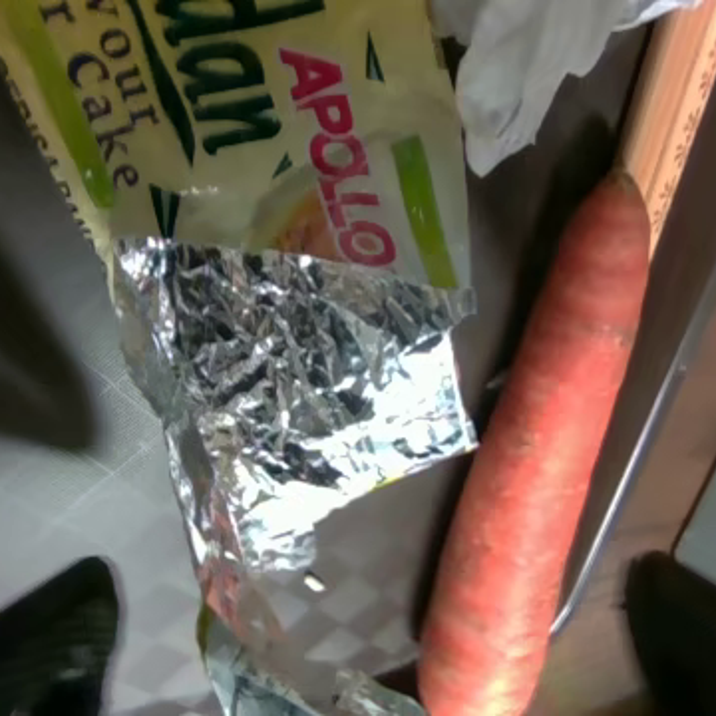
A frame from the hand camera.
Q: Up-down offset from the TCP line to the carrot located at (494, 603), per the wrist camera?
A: Down 3.6 cm
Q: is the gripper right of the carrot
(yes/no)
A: No
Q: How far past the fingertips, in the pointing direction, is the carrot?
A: 3.0 cm
